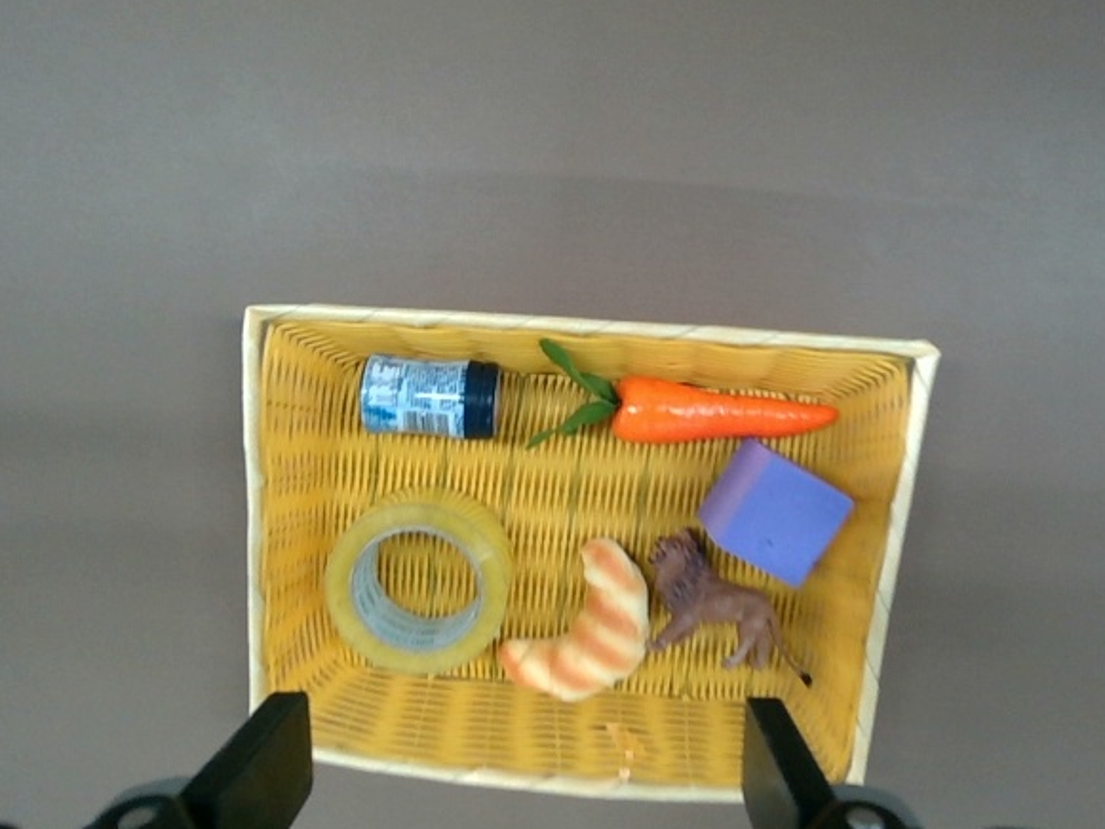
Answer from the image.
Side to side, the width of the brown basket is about 38.0 cm.
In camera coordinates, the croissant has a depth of 47.8 cm.
